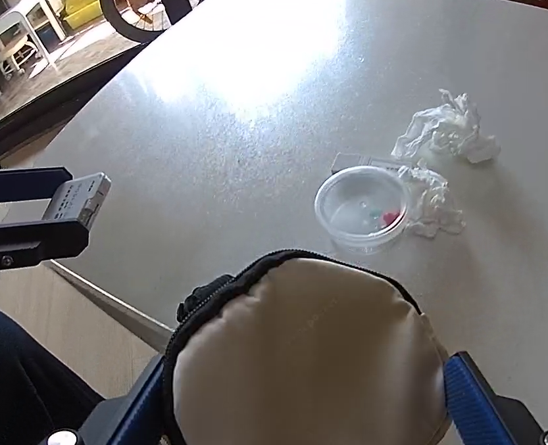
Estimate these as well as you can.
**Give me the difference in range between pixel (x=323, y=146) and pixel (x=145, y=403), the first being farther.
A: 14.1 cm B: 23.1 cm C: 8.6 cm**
B

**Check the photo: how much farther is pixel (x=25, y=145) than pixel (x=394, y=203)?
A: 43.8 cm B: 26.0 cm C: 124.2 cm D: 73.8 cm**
C

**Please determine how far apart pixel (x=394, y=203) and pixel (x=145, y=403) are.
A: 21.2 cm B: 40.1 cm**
A

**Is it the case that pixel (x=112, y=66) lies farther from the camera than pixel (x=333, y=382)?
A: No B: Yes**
B

